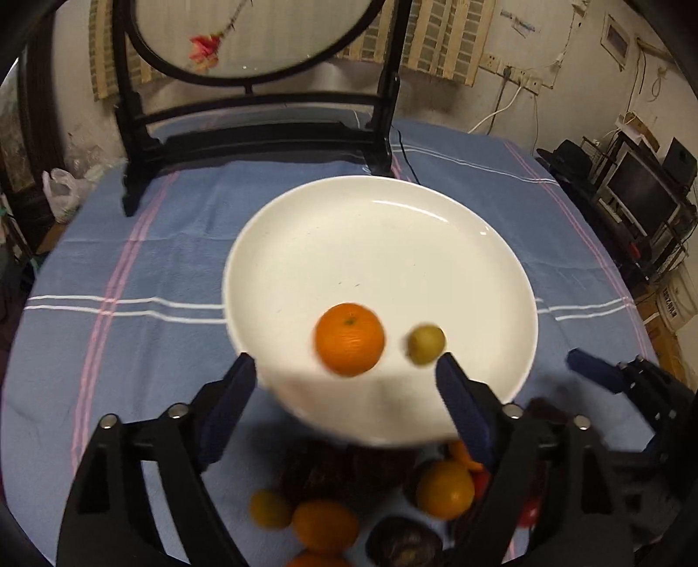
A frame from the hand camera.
If you set the white oval plate near [391, 247] next to the orange near [350, 337] on a table, which would be smaller? The orange
Which direction on screen, down or up, brings the green-yellow fruit near [427, 339] to the white oval plate near [391, 247]? Up
Compared with the orange near [350, 337], is the red tomato near [480, 479] further right or left in the photo? Right
